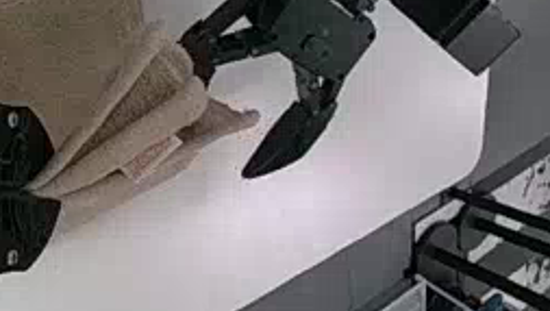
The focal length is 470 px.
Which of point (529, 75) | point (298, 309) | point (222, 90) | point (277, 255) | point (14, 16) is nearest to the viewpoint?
point (14, 16)

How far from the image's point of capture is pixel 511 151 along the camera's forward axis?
2516mm

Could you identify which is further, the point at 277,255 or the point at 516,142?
the point at 516,142

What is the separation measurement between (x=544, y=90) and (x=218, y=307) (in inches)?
97.40

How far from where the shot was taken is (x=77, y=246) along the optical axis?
0.41 metres

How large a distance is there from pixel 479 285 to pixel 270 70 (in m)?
2.59

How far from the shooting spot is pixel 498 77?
2237 millimetres

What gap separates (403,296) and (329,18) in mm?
2029

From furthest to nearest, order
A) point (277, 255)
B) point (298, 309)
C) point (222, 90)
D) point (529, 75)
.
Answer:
point (529, 75) > point (298, 309) > point (277, 255) > point (222, 90)

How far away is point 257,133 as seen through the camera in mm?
497

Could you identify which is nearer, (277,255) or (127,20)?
(127,20)

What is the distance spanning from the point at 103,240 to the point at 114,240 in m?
0.01

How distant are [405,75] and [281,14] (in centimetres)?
31.4

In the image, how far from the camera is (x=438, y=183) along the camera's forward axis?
714 millimetres

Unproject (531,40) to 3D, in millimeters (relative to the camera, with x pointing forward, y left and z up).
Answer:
(2304, -1141, 514)

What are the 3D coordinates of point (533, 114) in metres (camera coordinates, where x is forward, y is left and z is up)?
(2.532, -1.275, 0.200)

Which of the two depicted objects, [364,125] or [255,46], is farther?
[364,125]

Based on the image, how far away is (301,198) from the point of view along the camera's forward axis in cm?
56.3

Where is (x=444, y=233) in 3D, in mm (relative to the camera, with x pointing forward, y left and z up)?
(2317, -790, -374)

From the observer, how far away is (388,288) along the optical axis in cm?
222.6

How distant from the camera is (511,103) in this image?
237.0 centimetres

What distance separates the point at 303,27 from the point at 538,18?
7.583 feet

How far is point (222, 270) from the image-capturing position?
20.45 inches
